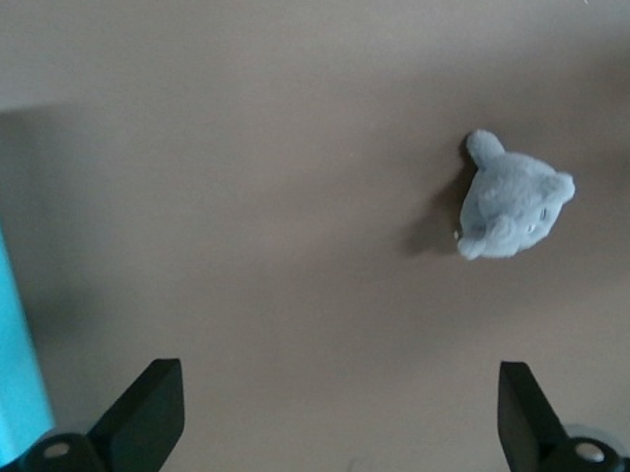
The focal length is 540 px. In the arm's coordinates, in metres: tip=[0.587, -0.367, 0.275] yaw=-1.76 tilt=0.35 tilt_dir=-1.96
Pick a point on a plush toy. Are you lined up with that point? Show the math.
Plush toy: pixel (514, 208)
Spot straight below the gripper: (240, 217)
Offset right in the picture ≈ 0.203 m
Offset up in the picture ≈ 0.004 m
Picture right, in the arm's axes = (cos(yaw), sin(yaw)) = (cos(-1.76), sin(-1.76)) = (-0.188, -0.982)
Picture up, in the arm's axes = (-sin(yaw), cos(yaw)) = (0.982, -0.188)
Move = offset right · picture right + offset up · picture up = 0.203 · (-0.188, -0.982) + 0.004 · (0.982, -0.188) = (-0.034, -0.200) m
Target = tip + move = (0.587, -0.367) + (-0.034, -0.200) = (0.553, -0.567) m
Distance to move = √((-0.034)² + (-0.200)²) = 0.203 m
Lined up (within 0.02 m)? 0.203 ≥ 0.02, so no
